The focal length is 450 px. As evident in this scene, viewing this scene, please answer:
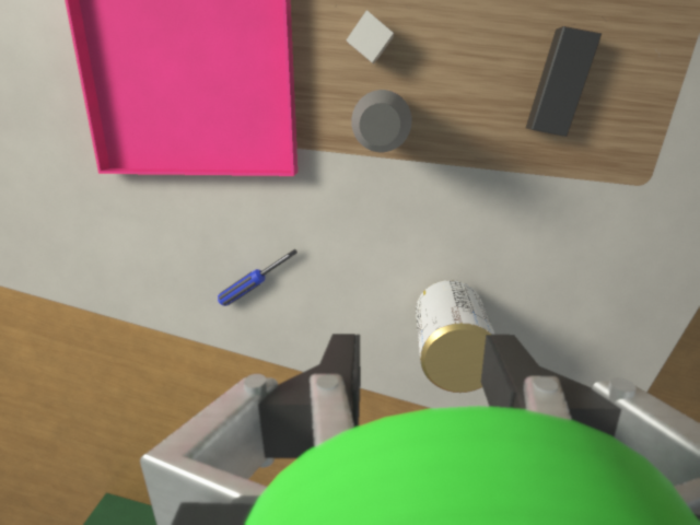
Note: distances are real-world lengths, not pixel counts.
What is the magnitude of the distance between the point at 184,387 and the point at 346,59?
1.219 m

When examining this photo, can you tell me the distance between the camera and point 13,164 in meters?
0.509

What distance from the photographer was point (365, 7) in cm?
42.1

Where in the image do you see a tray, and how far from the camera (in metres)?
(187, 85), 0.458 metres

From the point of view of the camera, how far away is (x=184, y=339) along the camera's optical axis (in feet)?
4.356

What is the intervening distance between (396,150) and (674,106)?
10.25 inches

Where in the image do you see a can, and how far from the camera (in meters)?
(452, 336), 0.407 meters

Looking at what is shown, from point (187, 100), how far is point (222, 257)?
17.2 centimetres

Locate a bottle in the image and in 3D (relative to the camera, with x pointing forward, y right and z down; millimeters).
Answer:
(381, 120), at (332, 23, -103)

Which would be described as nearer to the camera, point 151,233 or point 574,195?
point 574,195

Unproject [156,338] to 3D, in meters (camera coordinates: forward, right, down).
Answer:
(1.336, -0.567, 0.223)

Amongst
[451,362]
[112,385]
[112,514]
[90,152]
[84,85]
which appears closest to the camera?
[451,362]

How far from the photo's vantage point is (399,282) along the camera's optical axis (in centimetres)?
51.3

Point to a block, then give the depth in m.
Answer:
(562, 80), 0.406 m

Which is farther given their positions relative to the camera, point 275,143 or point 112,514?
point 112,514

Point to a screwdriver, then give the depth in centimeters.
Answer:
(249, 282), 51.2 centimeters

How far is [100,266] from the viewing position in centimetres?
54.3

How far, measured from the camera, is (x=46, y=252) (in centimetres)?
54.3

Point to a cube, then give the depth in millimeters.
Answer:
(370, 37), 403 millimeters

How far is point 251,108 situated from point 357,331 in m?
0.273

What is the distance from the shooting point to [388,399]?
1.331m

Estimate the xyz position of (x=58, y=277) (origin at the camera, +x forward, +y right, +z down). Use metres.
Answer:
(0.554, -0.355, 0.018)

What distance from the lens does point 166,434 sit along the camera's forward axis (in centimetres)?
145.9
